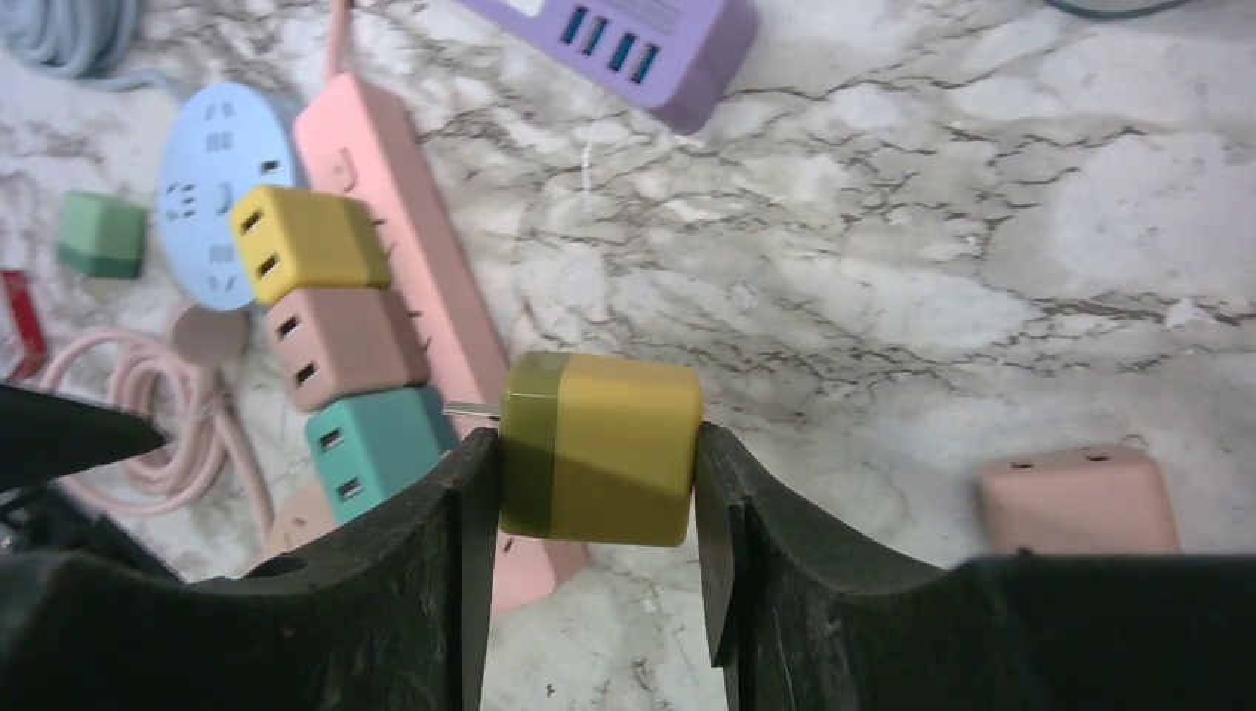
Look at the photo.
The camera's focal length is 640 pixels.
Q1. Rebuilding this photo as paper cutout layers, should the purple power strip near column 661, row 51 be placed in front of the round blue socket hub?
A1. yes

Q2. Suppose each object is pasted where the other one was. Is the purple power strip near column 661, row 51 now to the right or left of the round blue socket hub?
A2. left

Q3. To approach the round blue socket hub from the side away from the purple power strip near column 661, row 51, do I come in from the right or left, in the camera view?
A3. left

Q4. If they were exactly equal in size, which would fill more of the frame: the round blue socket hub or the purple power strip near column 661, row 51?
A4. the purple power strip

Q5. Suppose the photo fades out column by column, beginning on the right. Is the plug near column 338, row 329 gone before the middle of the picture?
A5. no

